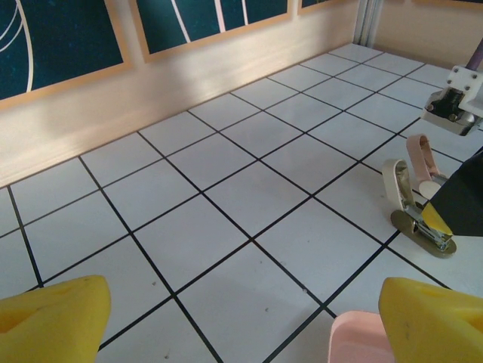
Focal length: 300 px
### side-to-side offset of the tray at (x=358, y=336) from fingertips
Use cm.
right: 9.5 cm

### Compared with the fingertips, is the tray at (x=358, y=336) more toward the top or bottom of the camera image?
bottom

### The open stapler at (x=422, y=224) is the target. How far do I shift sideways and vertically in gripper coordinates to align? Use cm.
right: 18.7 cm, down: 10.3 cm

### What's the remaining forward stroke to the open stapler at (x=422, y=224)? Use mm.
190 mm

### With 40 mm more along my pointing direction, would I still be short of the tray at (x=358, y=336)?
yep

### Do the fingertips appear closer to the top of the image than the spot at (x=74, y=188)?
nope

